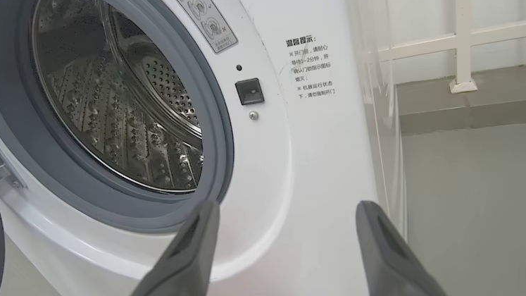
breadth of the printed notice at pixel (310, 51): 3 centimetres
